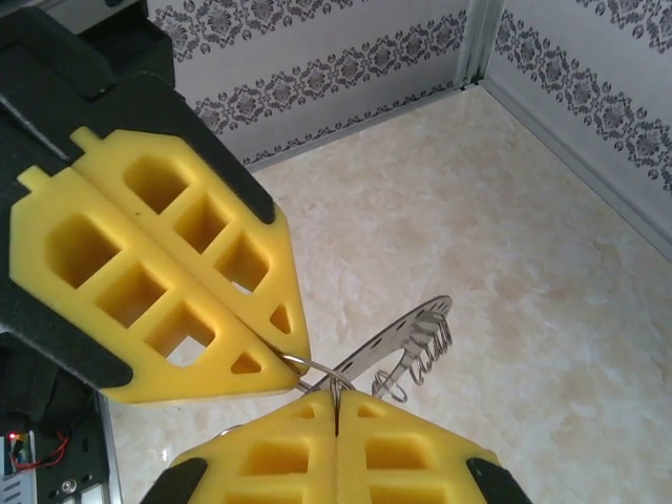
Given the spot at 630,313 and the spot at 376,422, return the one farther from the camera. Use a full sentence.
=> As for the spot at 630,313 and the spot at 376,422, the farther away is the spot at 630,313.
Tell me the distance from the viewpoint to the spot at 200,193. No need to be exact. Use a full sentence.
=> The camera is separated from the spot at 200,193 by 0.08 metres.
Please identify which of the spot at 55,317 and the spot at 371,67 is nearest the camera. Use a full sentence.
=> Of the spot at 371,67 and the spot at 55,317, the one nearer the lens is the spot at 55,317.
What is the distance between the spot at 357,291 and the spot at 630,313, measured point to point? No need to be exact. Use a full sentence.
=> As the crow flies, the spot at 357,291 to the spot at 630,313 is 0.33 metres.
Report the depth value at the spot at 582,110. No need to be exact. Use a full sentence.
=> Measured from the camera, the spot at 582,110 is 0.61 metres away.
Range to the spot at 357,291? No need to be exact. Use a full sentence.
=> The scene depth at the spot at 357,291 is 0.54 metres.
